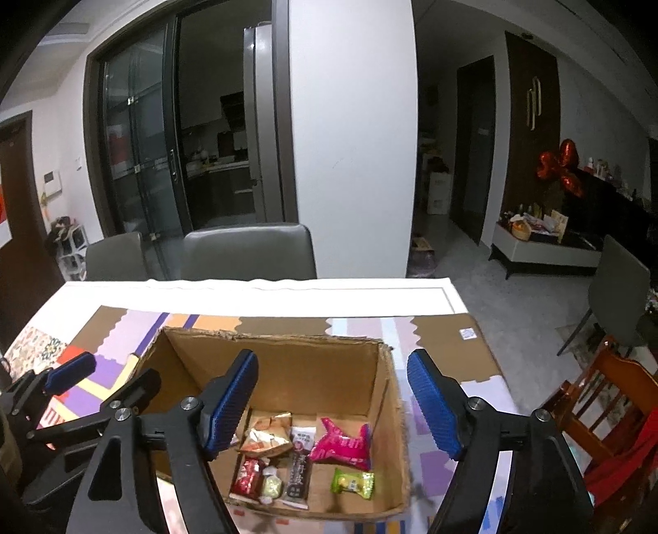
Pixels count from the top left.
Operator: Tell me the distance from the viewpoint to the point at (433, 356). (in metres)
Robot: The camera is 0.374 metres from the point at (433, 356).
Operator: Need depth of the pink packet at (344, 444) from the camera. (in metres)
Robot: About 0.222 metres from the camera.
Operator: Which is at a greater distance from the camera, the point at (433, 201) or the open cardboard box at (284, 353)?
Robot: The point at (433, 201), I'd say.
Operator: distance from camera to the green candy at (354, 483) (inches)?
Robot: It's roughly 8.0 inches from the lens.
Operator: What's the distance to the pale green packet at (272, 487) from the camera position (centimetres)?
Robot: It's roughly 20.1 centimetres from the lens.
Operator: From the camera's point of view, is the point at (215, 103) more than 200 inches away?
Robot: no
